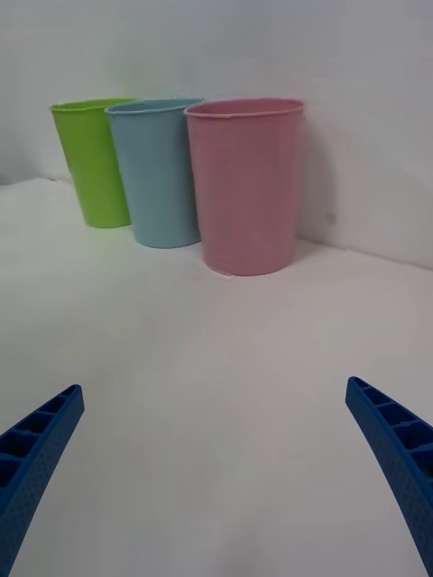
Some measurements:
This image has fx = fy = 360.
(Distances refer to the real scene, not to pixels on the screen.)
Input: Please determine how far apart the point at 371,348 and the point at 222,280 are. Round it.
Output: 0.22 metres
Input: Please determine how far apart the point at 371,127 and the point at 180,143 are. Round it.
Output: 0.27 metres
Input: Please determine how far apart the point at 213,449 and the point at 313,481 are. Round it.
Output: 0.08 metres
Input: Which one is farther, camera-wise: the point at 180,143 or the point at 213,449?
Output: the point at 180,143
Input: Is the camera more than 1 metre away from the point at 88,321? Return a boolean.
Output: false
